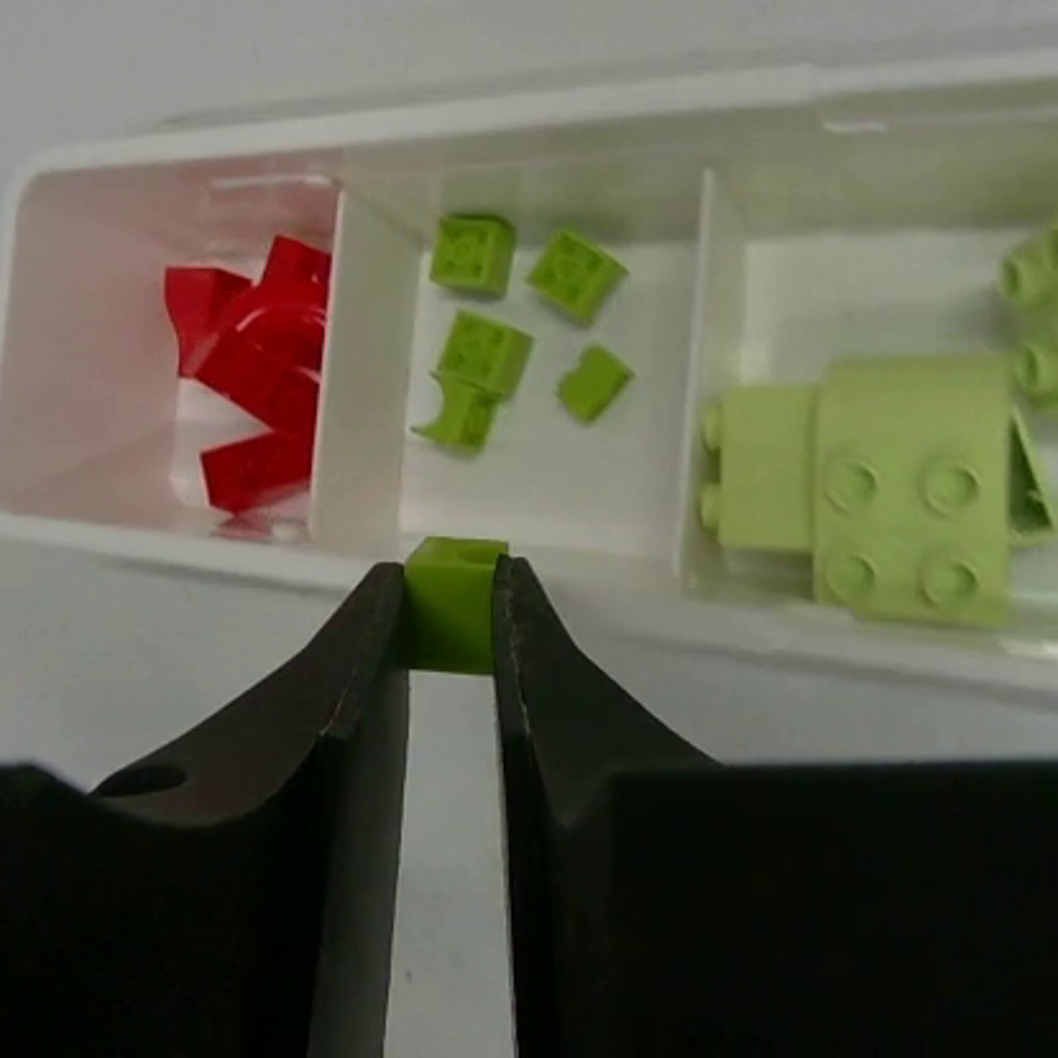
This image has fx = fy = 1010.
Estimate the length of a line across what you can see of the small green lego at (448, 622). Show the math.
True span ≈ 2.0 cm
Edge pixels: (443, 669), (458, 540)
Apparent span = √((458 − 443)² + (669 − 540)²) = 130 px
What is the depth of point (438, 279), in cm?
25.0
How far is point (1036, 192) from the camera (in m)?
0.19
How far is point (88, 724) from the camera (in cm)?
31.6
